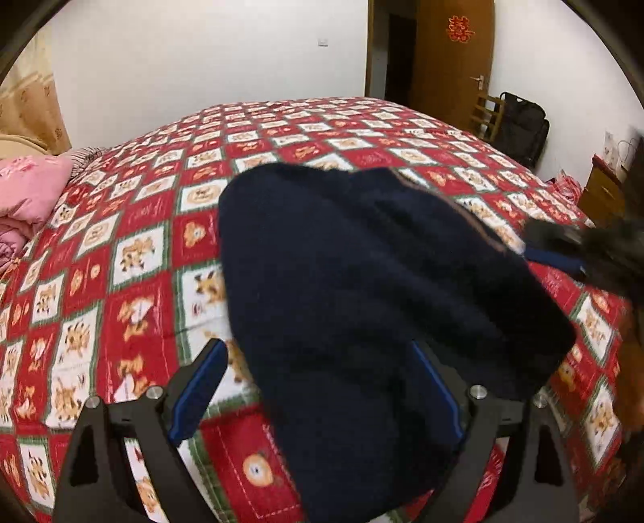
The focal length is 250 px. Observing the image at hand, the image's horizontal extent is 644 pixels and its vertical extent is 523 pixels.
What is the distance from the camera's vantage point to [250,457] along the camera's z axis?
0.12 m

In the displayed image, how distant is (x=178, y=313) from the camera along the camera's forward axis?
0.19 metres

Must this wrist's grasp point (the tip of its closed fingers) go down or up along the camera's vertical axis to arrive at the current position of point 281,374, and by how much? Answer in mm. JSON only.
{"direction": "down", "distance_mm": 33}

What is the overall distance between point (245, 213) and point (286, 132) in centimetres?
42.9

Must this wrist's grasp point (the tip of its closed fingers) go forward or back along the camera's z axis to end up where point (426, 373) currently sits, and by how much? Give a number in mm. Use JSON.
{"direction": "back", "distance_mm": 42}

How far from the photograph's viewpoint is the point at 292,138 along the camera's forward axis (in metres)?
0.52

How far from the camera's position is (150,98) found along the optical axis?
0.90 metres

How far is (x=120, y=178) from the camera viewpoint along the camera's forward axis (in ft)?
1.35

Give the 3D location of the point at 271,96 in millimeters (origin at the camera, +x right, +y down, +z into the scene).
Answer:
(-306, -1212, 1343)

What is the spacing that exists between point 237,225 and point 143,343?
0.15 meters

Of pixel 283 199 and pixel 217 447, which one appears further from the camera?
pixel 283 199

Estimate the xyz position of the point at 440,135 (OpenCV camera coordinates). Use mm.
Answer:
(374, -417, 585)

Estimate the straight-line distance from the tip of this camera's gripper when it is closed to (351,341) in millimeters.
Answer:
43

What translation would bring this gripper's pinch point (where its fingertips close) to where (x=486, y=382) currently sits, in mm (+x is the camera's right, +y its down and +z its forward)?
(130, 48, 10)

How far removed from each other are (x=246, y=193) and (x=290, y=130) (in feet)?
1.37

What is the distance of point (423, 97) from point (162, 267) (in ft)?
9.04

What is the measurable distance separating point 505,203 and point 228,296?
0.48m

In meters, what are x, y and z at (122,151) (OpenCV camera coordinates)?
(-0.694, -0.439, 0.591)

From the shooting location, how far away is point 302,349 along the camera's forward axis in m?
0.16

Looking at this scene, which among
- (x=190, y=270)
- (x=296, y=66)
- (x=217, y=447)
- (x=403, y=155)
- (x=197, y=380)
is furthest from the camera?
(x=296, y=66)

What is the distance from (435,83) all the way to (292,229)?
8.565 feet

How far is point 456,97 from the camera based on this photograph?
5.104ft

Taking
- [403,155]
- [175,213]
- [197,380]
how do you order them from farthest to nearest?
[403,155], [175,213], [197,380]

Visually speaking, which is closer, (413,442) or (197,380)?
(197,380)

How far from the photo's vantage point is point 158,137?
2.142 ft

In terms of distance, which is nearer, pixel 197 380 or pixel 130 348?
pixel 197 380

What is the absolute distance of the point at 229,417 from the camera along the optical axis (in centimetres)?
13.5
